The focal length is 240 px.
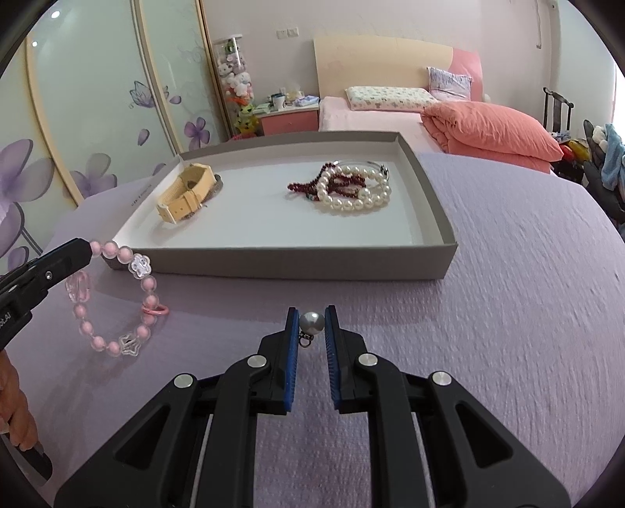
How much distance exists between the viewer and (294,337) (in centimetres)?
9.4

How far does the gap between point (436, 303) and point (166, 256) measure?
0.198 m

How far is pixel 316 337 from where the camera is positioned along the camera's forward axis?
0.138 m

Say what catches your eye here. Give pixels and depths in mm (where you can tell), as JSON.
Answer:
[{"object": "tray", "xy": [437, 219], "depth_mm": 162}, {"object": "bench", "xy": [508, 333], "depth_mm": 115}, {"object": "pink bead bracelet", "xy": [116, 301]}, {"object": "silver pearl pendant", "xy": [311, 322], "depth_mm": 120}]

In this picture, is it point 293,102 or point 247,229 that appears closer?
point 247,229

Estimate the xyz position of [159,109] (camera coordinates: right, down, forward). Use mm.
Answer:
(-914, -866, 1033)

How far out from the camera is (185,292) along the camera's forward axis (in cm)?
17.1

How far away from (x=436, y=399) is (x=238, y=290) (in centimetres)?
14.4

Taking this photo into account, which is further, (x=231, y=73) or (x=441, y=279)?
(x=231, y=73)

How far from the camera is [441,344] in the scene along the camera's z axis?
122mm

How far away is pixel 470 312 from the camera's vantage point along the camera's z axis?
0.434 ft

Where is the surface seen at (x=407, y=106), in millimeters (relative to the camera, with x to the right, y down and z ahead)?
(642, -993, 1307)

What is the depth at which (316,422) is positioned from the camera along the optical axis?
0.338 ft

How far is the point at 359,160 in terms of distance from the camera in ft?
0.900

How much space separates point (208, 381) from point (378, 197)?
19.4 cm

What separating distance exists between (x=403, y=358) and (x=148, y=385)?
16.6cm

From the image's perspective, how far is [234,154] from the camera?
0.307m

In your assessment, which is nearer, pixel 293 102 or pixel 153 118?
pixel 153 118
